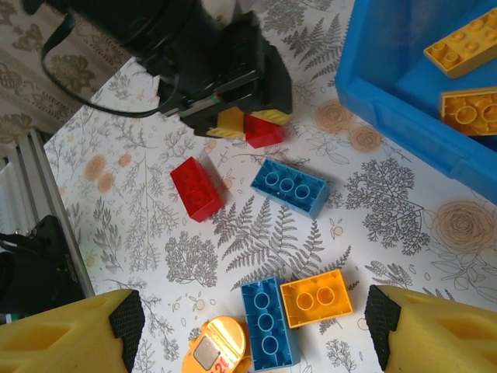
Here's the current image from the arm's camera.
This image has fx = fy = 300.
Pushing the square red plastic brick near (200, 198) over toward the blue brick near (292, 188): right or left, camera view?
=> right
Put a dot at the midpoint of the square red plastic brick near (200, 198) and the blue brick near (292, 188): is the square red plastic brick near (200, 198) to the dot's right or left?
=> left
